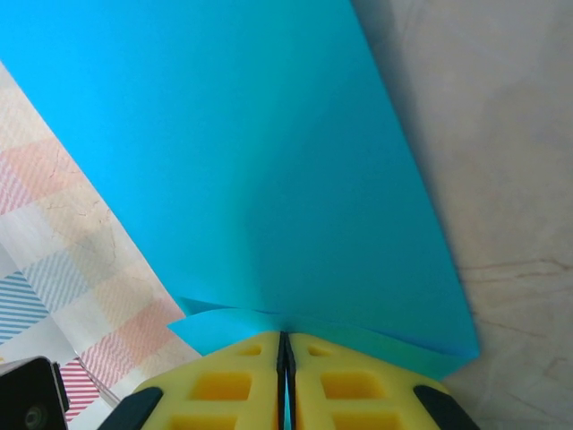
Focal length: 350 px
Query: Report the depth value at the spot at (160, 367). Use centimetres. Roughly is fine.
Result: 21 centimetres
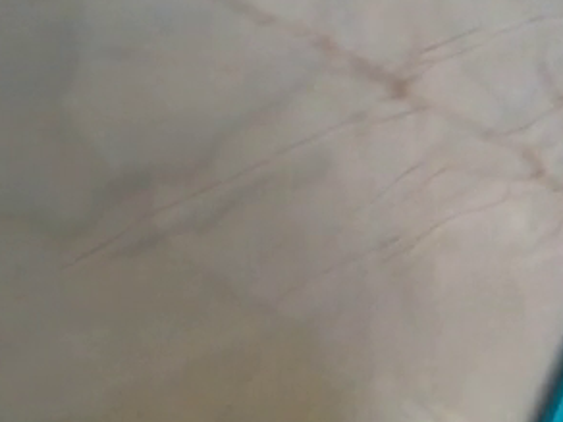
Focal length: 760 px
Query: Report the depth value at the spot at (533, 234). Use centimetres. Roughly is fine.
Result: 9 centimetres
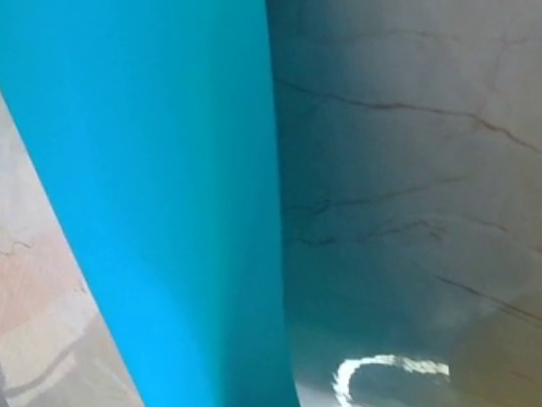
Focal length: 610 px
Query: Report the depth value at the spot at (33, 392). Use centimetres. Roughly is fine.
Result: 29 centimetres
